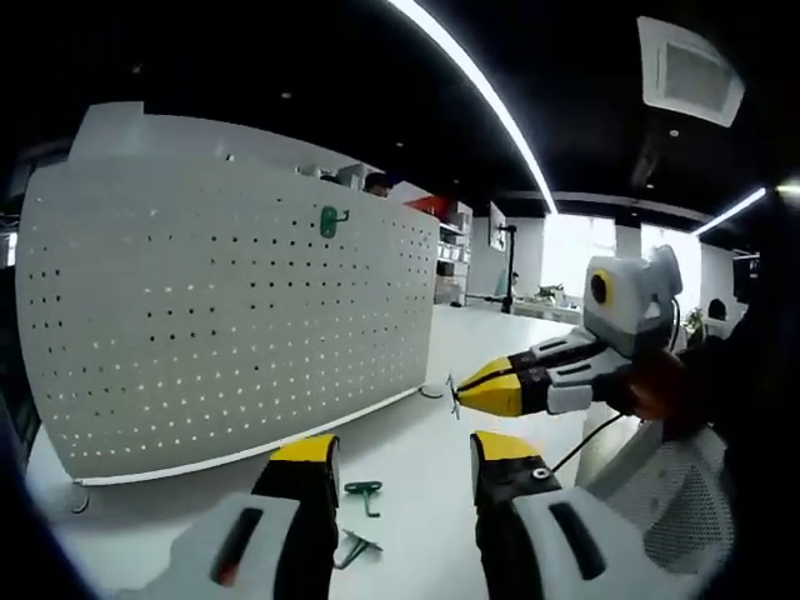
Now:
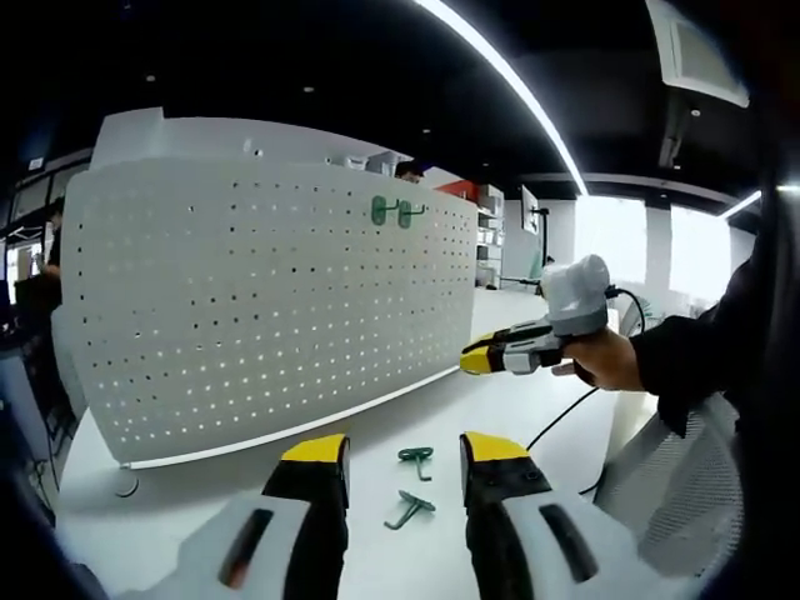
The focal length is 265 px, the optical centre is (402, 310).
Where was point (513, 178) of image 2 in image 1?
[483, 195]
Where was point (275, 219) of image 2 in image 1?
[236, 229]
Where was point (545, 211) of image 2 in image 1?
[513, 229]
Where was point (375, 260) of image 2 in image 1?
[338, 275]
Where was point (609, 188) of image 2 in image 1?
[579, 206]
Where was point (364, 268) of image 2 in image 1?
[326, 283]
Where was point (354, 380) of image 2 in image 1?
[314, 401]
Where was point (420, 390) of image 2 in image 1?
[383, 410]
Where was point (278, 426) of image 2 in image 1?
[235, 447]
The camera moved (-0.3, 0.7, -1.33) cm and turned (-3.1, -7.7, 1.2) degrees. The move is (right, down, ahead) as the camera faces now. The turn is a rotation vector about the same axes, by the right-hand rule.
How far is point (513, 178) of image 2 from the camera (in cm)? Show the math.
Match in image 1: (483, 195)
Lens distortion: too large to triangulate
Estimated depth: about 434.1 cm
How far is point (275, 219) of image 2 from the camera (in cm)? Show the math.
Match in image 1: (236, 229)
Lens distortion: too large to triangulate
Estimated depth: about 27.4 cm
